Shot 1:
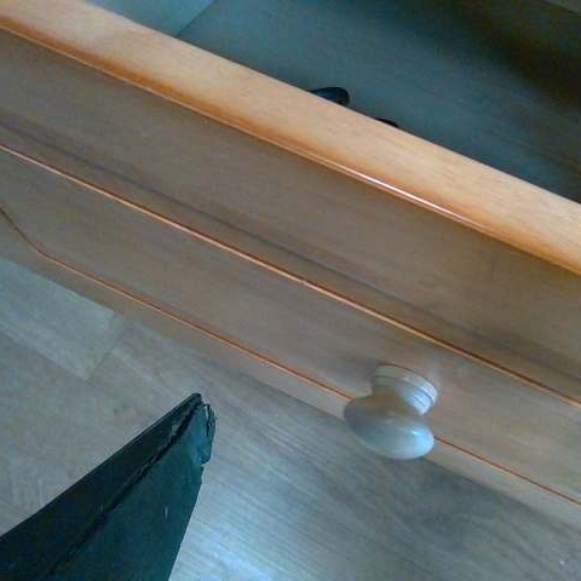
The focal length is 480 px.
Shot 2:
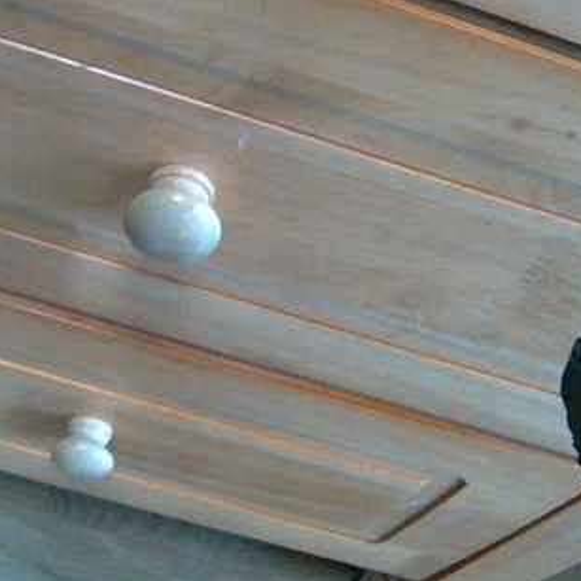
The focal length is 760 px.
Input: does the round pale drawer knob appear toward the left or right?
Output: left
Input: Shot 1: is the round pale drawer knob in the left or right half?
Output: right
